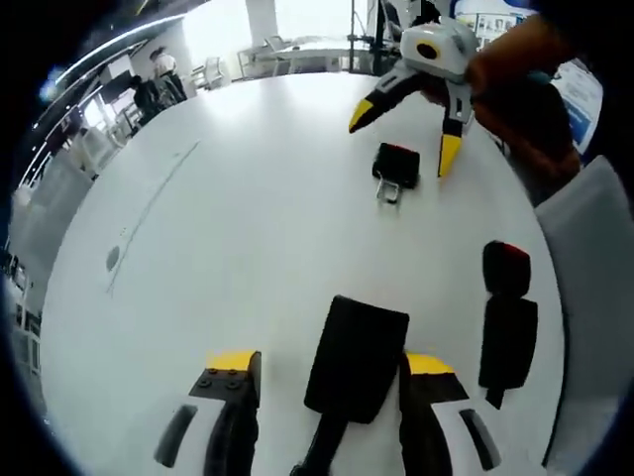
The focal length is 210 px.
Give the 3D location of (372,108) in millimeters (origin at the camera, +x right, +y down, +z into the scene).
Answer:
(53, -171, 198)

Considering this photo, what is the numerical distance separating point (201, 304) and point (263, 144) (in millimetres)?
223

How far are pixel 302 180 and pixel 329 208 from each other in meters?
0.049

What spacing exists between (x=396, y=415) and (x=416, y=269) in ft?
0.374

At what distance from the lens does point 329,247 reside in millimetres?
172

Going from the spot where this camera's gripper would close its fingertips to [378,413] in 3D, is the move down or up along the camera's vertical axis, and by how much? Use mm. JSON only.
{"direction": "down", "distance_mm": 49}

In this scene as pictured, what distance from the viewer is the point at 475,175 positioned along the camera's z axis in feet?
0.712

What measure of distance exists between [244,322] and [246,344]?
0.056 feet

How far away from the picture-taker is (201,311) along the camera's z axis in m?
0.149

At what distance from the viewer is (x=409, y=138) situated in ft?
0.823

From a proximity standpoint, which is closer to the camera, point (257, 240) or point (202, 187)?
point (257, 240)

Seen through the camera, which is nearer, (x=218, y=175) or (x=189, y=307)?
(x=189, y=307)

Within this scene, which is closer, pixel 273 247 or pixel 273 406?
pixel 273 406

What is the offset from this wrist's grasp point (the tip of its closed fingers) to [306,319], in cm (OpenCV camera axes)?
(-1.9, -1.2, 3.0)

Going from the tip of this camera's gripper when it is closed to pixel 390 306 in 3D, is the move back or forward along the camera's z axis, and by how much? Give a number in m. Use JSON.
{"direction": "forward", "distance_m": 0.031}

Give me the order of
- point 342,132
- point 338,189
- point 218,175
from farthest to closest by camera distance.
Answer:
1. point 342,132
2. point 218,175
3. point 338,189

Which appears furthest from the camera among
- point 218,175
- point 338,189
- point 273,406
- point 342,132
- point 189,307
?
point 342,132

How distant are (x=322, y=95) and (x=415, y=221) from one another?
0.349 m

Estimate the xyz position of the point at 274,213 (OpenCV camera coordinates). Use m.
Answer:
(-0.050, -0.039, 0.192)

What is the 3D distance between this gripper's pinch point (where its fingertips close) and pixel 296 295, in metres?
0.055

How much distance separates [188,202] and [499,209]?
0.382 meters

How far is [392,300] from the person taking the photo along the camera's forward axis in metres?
0.149

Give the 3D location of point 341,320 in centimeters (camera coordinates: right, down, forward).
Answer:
(0.8, 3.7, 11.5)

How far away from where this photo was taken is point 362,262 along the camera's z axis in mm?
165

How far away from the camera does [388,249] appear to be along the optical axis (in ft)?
0.555

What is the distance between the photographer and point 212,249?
0.177m

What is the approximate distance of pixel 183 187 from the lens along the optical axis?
226 mm
